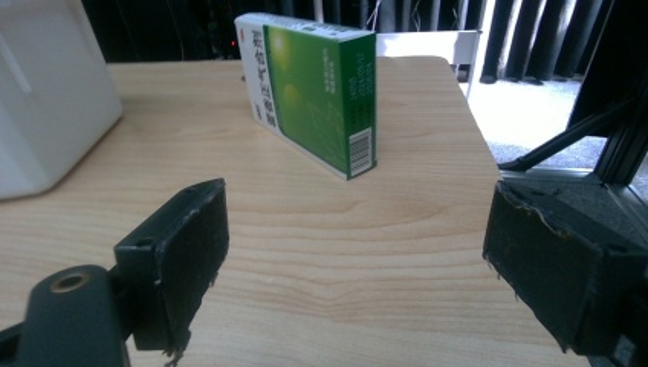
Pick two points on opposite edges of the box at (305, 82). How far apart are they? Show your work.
Real size ≈ 9.3 cm
Opposite edges: (305, 20), (305, 153)
Apparent size = 153 − 20 = 133 px
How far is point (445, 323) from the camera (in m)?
0.14
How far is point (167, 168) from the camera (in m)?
0.26
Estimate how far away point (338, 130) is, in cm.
21.2
